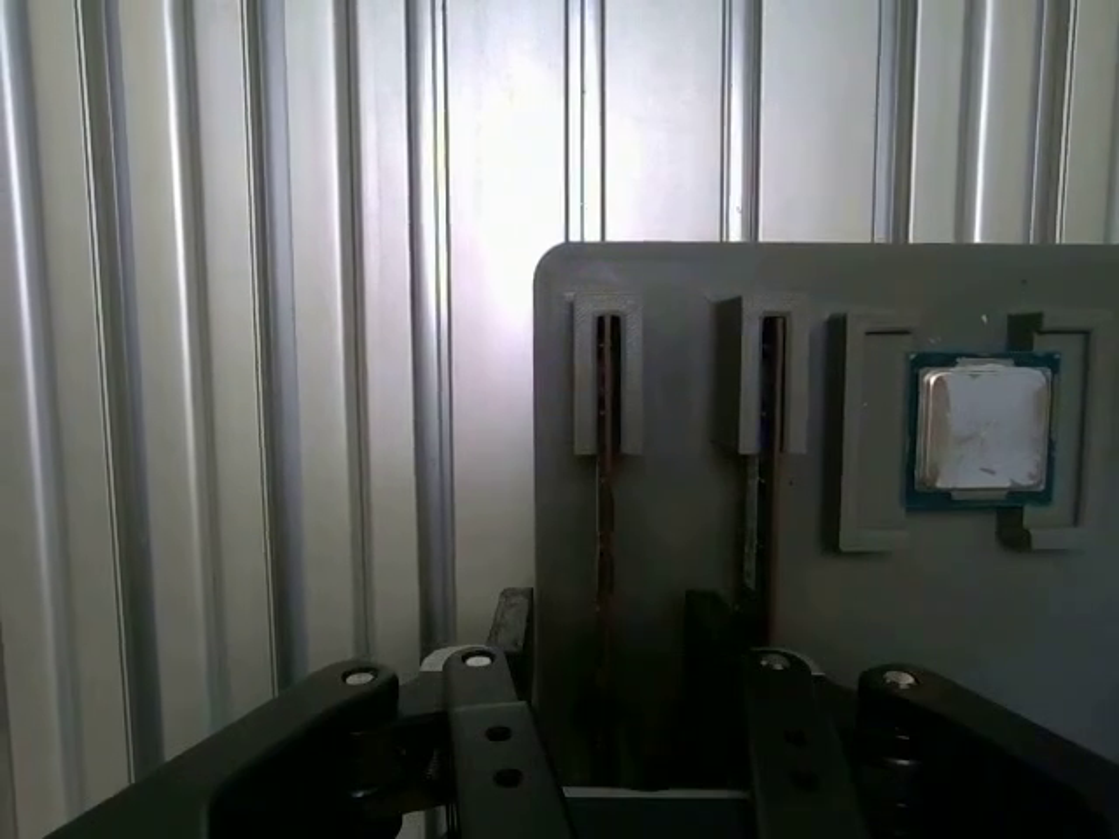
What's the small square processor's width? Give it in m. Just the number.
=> 0.034
